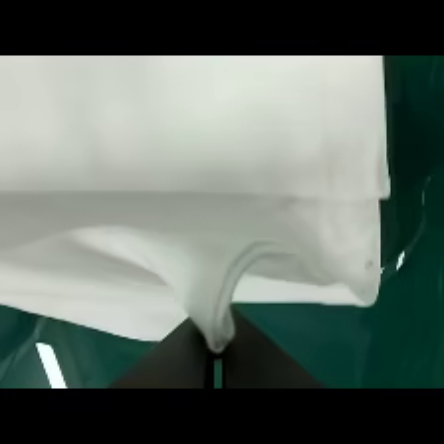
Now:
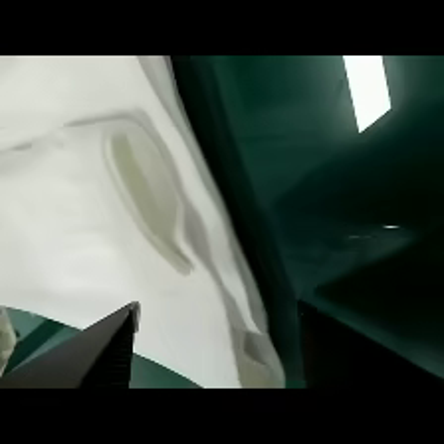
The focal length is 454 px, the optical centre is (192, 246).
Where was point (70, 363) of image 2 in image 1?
on the gripper
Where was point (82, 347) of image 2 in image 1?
on the gripper
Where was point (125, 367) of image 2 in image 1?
on the gripper
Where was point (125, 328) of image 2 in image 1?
on the gripper
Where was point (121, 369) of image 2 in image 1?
on the gripper
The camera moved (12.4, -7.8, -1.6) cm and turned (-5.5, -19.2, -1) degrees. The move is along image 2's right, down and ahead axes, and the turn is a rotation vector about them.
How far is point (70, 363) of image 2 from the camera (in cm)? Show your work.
Same point in image 1: it moves with the camera, so can't triangulate
Depth ~ 11.5 cm
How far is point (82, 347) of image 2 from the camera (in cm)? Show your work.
Same point in image 1: it moves with the camera, so can't triangulate
Depth ~ 12.4 cm
